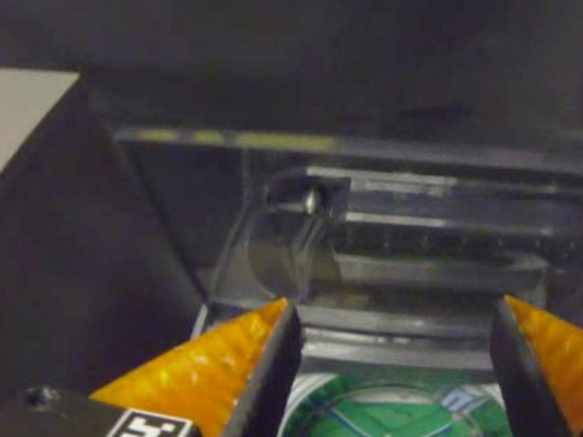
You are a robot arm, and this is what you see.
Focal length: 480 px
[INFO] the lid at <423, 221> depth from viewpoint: 22.7 cm
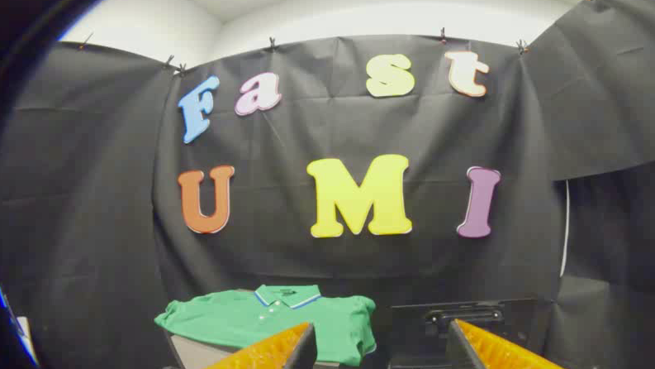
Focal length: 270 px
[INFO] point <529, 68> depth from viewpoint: 73.3 cm
